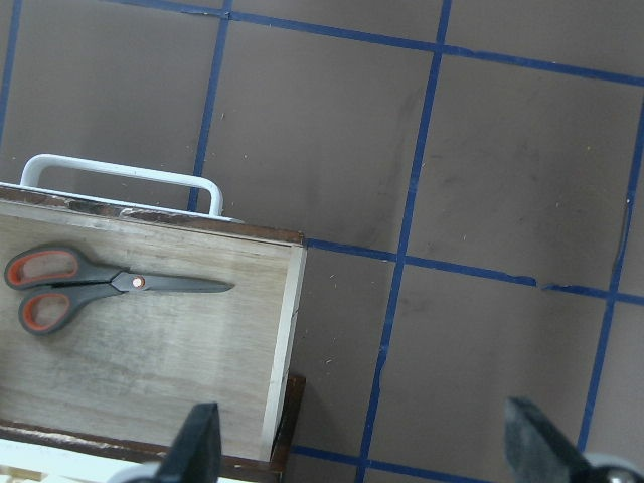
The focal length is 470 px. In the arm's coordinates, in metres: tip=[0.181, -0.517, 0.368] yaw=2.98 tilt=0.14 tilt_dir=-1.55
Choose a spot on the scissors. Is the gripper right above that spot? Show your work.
Scissors: at (65, 281)
Spot straight below the gripper: (346, 305)
Gap right in the picture: about -0.244 m
Gap up in the picture: about 0.037 m
Picture right, in the arm's axes = (cos(yaw), sin(yaw)) = (cos(2.98), sin(2.98)) = (-0.987, 0.161)
Picture up, in the arm's axes = (-sin(yaw), cos(yaw)) = (-0.161, -0.987)
Move = gap right * picture right + gap up * picture up = -0.244 * (-0.987, 0.161) + 0.037 * (-0.161, -0.987) = (0.235, -0.076) m
New position = tip + move = (0.181, -0.517) + (0.235, -0.076) = (0.416, -0.593) m
Distance to move = sqrt(0.235^2 + (-0.076)^2) = 0.247 m
Lined up (within 0.02 m)? 0.247 >= 0.02, so no
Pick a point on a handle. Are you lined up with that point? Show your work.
Handle: at (41, 161)
Spot straight below the gripper: (346, 305)
Gap right in the picture: about -0.253 m
Gap up in the picture: about 0.138 m
Picture right, in the arm's axes = (cos(yaw), sin(yaw)) = (cos(2.98), sin(2.98)) = (-0.987, 0.161)
Picture up, in the arm's axes = (-sin(yaw), cos(yaw)) = (-0.161, -0.987)
Move = gap right * picture right + gap up * picture up = -0.253 * (-0.987, 0.161) + 0.138 * (-0.161, -0.987) = (0.227, -0.177) m
New position = tip + move = (0.181, -0.517) + (0.227, -0.177) = (0.408, -0.694) m
Distance to move = sqrt(0.227^2 + (-0.177)^2) = 0.288 m
Lined up (within 0.02 m)? 0.288 >= 0.02, so no
